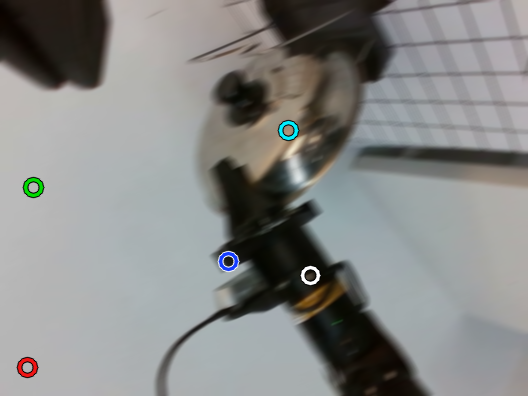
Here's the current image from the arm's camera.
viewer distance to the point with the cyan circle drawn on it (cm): 43
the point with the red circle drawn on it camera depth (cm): 56
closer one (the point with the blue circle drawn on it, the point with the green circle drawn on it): point with the blue circle drawn on it
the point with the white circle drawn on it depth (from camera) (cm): 41
